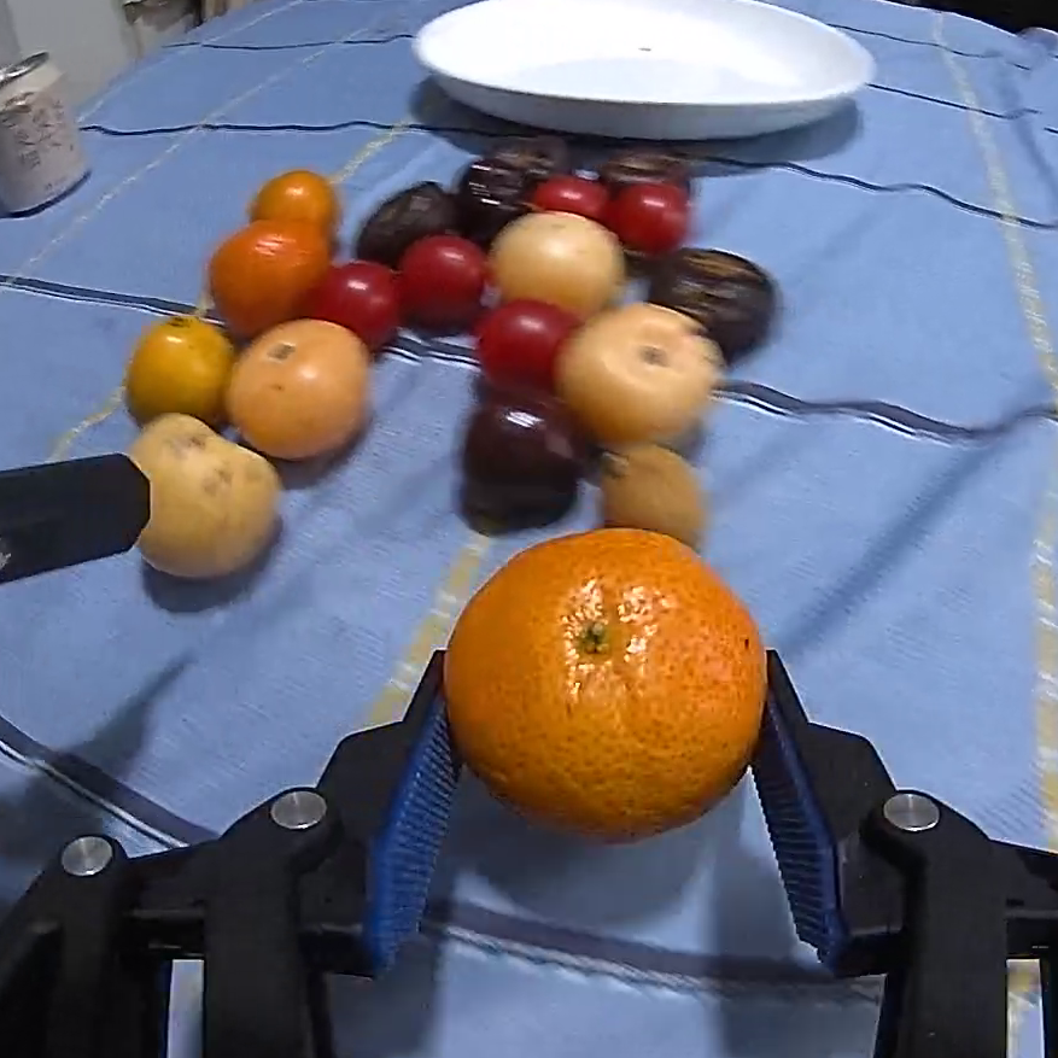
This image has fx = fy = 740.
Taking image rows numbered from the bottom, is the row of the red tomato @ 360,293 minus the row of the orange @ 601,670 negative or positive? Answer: positive
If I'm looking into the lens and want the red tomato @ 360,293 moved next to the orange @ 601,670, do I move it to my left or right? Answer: left
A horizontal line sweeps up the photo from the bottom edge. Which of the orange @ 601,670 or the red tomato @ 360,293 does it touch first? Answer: the orange
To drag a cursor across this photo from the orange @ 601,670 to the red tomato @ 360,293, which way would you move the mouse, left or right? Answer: left
